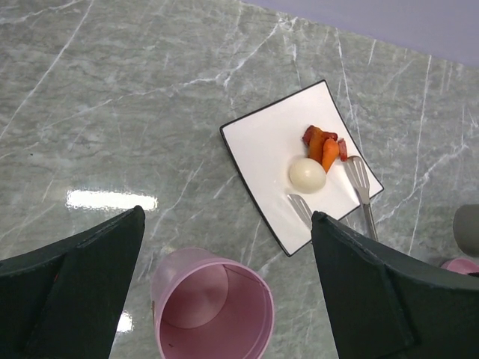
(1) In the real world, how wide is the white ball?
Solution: ~5.1 centimetres
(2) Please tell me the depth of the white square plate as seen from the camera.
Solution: ~45.2 centimetres
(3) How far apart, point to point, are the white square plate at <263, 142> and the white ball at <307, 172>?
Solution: ~8.0 centimetres
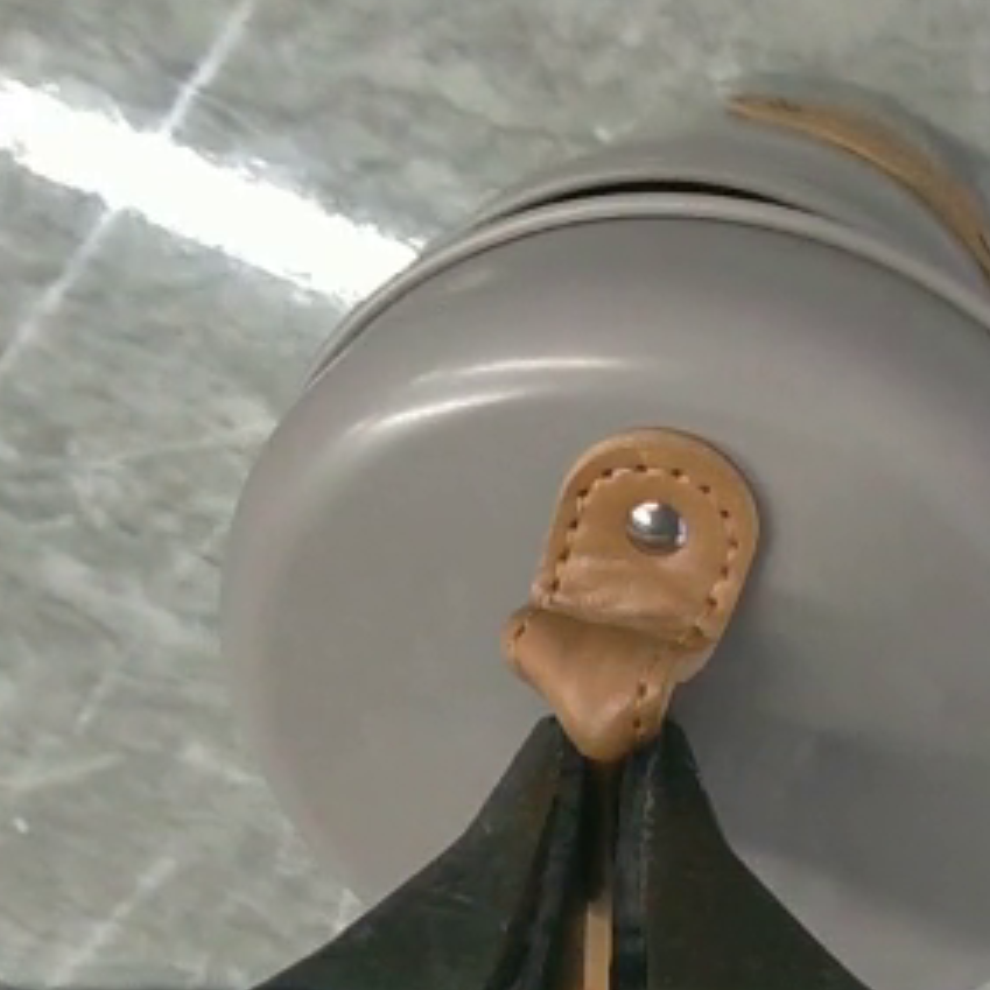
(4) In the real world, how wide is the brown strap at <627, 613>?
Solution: ~1.8 centimetres
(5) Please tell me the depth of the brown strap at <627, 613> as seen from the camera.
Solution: ~13.1 centimetres
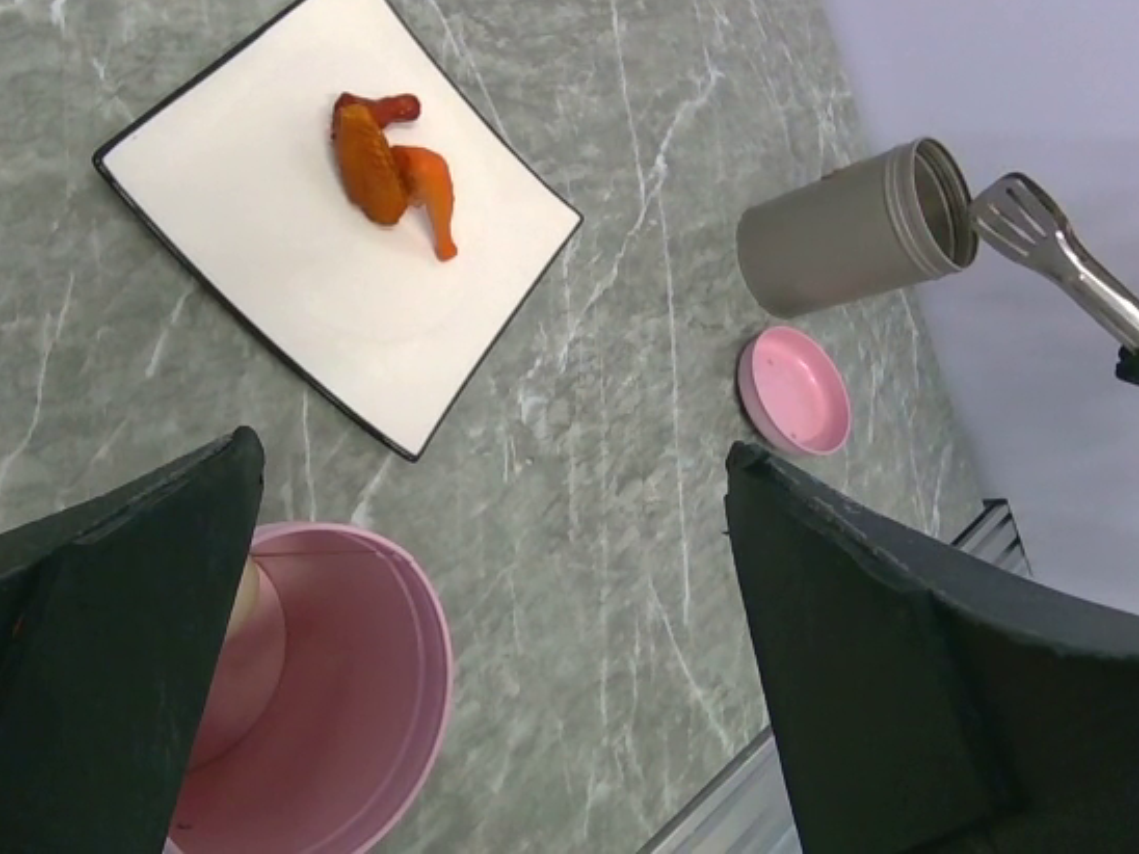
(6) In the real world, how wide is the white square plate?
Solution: ~21.3 centimetres
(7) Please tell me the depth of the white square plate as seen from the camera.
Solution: ~41.5 centimetres
